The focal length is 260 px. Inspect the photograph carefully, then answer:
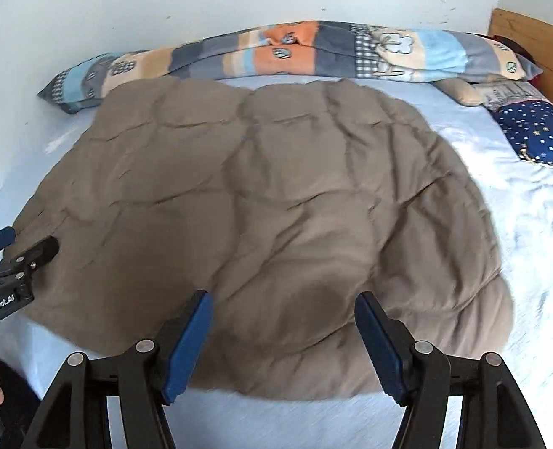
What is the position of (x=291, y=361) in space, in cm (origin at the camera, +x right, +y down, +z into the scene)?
(0.8, 7.3, 12.5)

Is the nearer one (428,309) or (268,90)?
(428,309)

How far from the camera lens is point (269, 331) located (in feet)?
0.42

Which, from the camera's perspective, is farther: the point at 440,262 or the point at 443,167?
the point at 443,167

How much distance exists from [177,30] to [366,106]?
3.538 feet

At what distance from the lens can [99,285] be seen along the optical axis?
14.1 centimetres

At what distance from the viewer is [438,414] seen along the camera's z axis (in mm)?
40

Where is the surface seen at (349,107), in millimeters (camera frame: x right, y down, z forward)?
(71, -115, 229)

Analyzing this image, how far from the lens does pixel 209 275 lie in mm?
142

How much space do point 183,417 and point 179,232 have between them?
0.15 meters

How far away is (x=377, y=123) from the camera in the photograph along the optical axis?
223mm

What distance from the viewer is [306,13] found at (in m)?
0.77

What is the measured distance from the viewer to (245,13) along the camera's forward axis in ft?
2.59

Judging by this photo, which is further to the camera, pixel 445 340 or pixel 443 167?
pixel 443 167

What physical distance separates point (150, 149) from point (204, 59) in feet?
1.96

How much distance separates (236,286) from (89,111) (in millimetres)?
1052

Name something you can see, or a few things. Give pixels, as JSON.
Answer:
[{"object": "navy starred pillow", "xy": [548, 133]}]

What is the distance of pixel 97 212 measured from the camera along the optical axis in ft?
0.58
